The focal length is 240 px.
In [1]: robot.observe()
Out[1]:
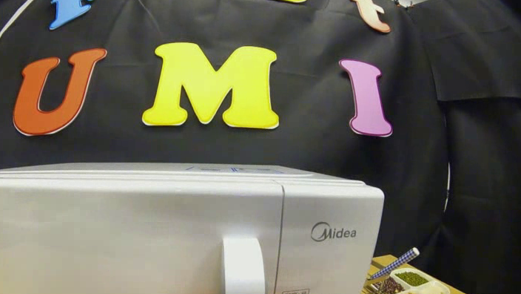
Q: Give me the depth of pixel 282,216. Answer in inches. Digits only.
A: 4.5
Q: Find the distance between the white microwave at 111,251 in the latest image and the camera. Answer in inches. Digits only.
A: 3.8
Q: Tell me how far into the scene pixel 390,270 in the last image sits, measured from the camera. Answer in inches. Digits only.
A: 9.2
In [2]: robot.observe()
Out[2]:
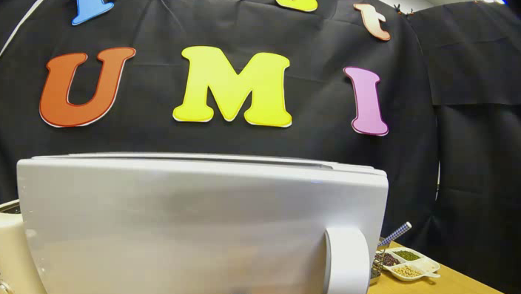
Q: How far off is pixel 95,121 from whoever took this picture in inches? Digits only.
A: 21.1
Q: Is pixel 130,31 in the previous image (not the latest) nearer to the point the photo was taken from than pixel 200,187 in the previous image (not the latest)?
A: No.
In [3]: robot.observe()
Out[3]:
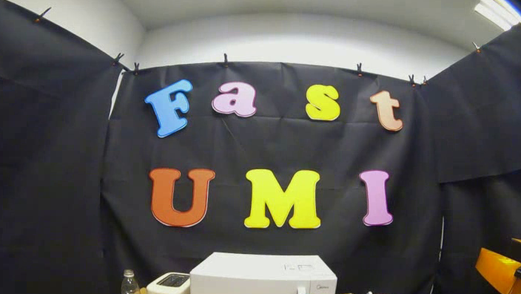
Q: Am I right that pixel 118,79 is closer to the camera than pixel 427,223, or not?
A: No.
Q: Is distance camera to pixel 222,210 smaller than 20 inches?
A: No.
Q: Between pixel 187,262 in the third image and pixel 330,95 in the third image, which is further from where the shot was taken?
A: pixel 330,95 in the third image
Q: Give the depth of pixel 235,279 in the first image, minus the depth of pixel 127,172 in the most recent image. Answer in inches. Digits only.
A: -35.7
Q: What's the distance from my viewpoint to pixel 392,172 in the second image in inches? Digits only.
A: 29.4
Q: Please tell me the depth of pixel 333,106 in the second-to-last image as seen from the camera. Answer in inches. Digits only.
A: 28.9
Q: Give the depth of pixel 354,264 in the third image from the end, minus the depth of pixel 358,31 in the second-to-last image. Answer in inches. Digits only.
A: -28.5
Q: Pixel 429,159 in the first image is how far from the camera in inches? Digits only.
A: 27.0
